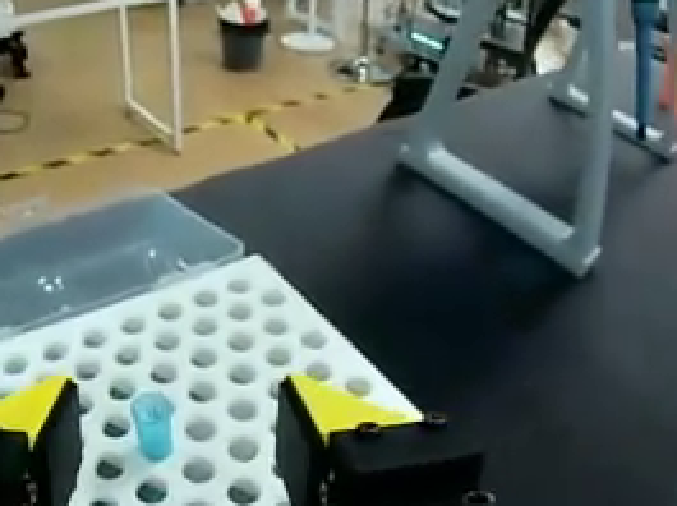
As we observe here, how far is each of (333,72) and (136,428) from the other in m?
2.824

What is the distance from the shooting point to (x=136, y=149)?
190.2 cm

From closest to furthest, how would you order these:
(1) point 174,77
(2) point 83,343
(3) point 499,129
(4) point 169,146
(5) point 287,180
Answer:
(2) point 83,343 → (5) point 287,180 → (3) point 499,129 → (1) point 174,77 → (4) point 169,146

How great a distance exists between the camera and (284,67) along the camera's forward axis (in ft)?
8.956

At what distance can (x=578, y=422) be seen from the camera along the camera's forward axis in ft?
0.779

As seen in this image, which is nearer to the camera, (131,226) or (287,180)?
(131,226)

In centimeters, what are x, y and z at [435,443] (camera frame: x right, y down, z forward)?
(1.8, 3.2, 8.7)

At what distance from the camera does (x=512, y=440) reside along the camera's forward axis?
227mm

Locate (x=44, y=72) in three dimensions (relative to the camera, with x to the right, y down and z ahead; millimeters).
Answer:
(-1505, -937, 2414)

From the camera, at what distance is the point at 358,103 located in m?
2.474

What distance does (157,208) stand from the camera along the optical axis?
0.258 metres

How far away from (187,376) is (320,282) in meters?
0.146

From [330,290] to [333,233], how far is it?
50 millimetres

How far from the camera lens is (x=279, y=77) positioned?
2.621 m

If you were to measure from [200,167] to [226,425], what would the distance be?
1.803 metres

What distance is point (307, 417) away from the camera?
0.324ft

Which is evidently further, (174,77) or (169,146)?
(169,146)

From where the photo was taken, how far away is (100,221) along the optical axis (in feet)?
0.820

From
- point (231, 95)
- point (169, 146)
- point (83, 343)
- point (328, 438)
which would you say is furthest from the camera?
point (231, 95)

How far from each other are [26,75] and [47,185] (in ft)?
3.887

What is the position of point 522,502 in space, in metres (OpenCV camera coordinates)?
(0.083, 0.103, 0.202)

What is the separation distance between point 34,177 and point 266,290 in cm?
181.1

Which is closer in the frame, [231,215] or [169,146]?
[231,215]
